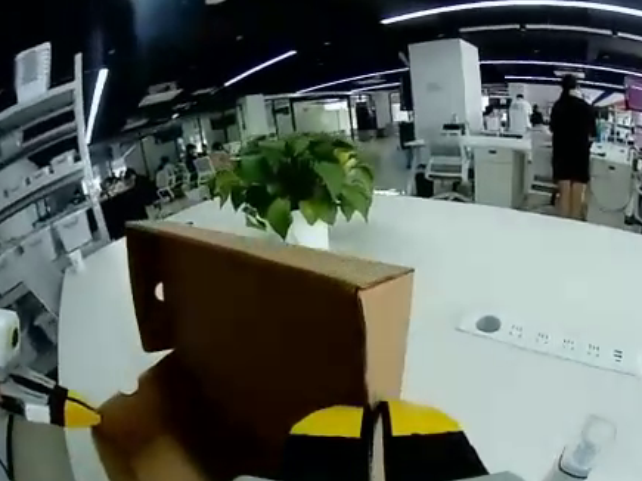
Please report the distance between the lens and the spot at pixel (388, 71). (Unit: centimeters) 518.1 centimeters from the camera.
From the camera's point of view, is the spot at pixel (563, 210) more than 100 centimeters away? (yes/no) Yes
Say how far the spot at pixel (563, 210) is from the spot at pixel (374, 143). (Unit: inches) I get 154.1 inches.
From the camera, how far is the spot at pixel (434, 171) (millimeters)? 3051 millimeters.
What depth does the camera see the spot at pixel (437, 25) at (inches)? Looks like 153.1 inches.
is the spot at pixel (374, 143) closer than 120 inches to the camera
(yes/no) No
